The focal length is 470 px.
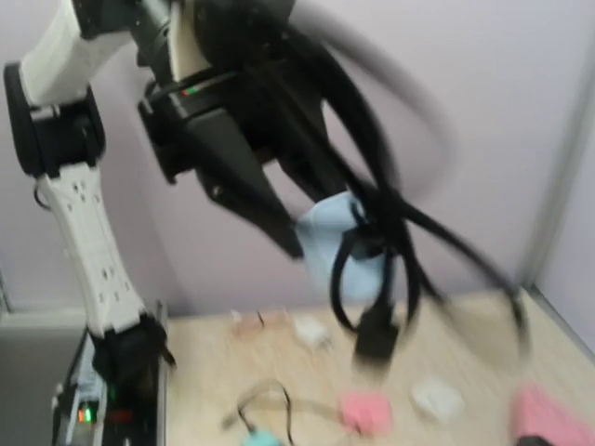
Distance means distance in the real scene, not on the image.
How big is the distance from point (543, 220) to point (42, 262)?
0.929m

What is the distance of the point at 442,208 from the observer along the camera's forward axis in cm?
82.3

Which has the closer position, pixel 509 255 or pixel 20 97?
pixel 20 97

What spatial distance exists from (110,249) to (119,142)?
214mm

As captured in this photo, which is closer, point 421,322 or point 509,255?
point 421,322

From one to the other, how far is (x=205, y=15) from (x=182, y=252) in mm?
632

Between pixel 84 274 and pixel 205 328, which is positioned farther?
pixel 205 328

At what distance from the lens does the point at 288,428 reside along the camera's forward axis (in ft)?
1.970

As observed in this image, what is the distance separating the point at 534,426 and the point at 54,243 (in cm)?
75.9

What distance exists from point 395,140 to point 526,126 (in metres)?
0.251

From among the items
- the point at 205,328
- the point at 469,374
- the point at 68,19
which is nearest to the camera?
the point at 68,19

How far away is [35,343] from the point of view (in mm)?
689

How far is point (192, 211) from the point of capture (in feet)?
2.428

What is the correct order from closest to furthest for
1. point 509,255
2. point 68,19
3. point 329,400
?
point 68,19 → point 329,400 → point 509,255

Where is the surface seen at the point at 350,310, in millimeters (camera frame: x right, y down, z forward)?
(101, 155, 829)

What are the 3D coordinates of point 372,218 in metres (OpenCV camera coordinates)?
(0.033, -0.002, 0.197)

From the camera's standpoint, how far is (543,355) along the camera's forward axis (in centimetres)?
74.6

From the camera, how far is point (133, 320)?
0.528m

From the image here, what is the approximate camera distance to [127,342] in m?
0.514

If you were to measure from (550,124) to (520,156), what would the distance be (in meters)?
0.081

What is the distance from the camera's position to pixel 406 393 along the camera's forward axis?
666mm

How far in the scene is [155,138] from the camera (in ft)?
0.778

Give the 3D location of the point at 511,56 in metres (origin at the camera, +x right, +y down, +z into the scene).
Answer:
(0.353, -0.270, 0.701)
